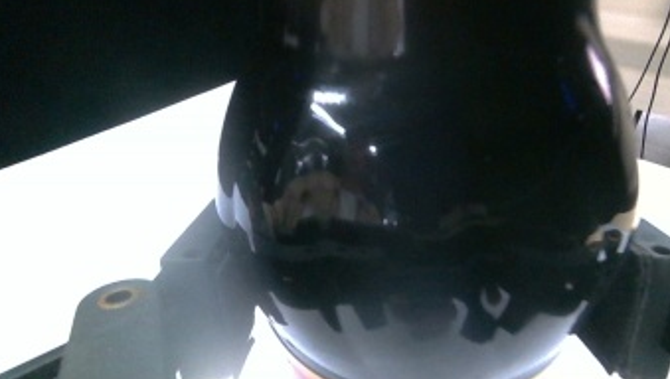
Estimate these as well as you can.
[request] Need to know the nearer one: the glossy black bottle seen at x=421, y=143 or the spot at x=625, y=20. Use a full sentence.
[reply] In the comparison between the glossy black bottle seen at x=421, y=143 and the spot at x=625, y=20, the closer to the camera is the glossy black bottle seen at x=421, y=143.
[request] I'd like the distance from the camera to the spot at x=491, y=346. Use a full sentence.
[reply] The spot at x=491, y=346 lies at roughly 68 millimeters from the camera.
[request] what depth is the spot at x=301, y=267 at
Use a full sentence.
[reply] The distance from the camera to the spot at x=301, y=267 is 67 millimeters.
